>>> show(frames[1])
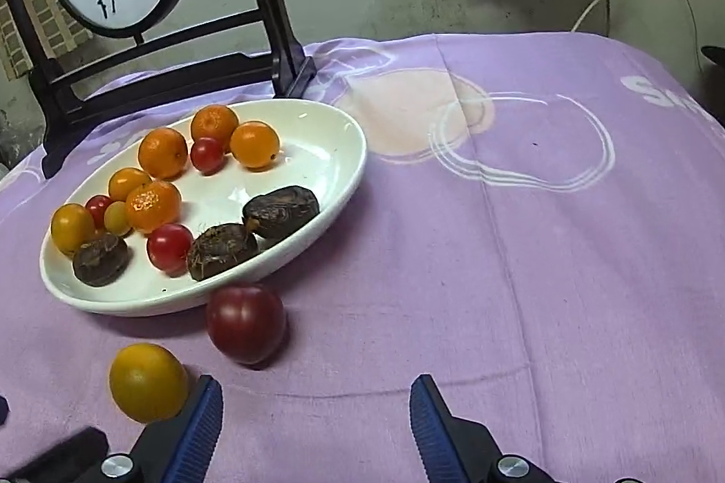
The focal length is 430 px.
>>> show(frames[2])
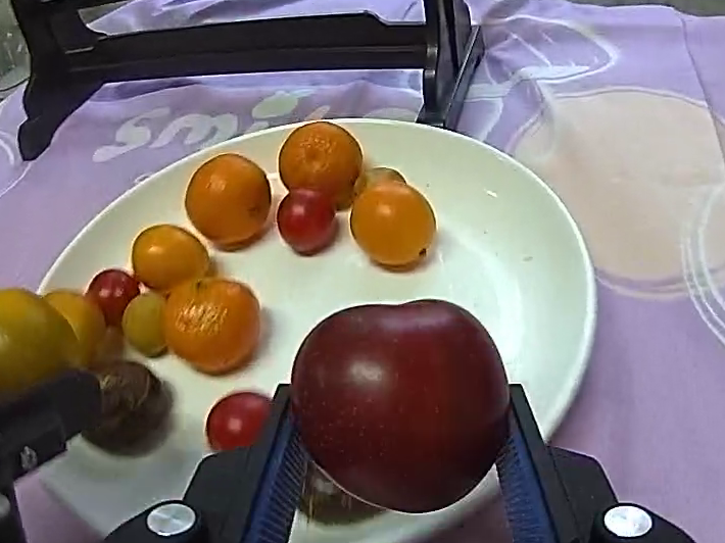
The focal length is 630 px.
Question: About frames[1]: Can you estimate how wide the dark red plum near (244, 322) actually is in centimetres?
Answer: 3.9 cm.

